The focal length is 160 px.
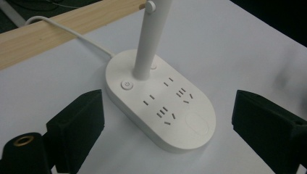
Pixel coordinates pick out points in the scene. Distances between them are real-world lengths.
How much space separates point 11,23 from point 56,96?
1.26m

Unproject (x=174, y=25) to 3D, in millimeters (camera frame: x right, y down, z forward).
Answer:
(47, -142, 358)

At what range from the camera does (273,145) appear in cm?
6.9

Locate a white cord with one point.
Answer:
(73, 33)

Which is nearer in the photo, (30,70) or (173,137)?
(173,137)

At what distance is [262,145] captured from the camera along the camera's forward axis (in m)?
0.07

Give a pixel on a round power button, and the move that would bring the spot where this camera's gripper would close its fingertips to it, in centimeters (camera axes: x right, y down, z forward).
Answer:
(127,85), offset (-4.5, -1.0, 9.9)

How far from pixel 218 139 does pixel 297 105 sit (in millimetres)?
207

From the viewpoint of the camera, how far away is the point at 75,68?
0.805 ft

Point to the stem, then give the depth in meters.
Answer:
(152, 37), 0.160 meters

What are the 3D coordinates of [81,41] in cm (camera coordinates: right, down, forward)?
(-12.7, -8.0, 27.5)

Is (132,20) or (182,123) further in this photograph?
(132,20)

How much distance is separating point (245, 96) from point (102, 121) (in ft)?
0.27

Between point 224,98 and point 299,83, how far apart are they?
0.21m

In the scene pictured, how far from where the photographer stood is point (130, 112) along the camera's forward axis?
0.21 meters

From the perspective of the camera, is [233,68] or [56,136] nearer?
[56,136]

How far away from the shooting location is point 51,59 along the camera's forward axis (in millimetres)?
244

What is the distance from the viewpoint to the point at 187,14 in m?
0.39

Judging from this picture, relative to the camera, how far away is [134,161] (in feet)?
0.65

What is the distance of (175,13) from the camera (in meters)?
0.38
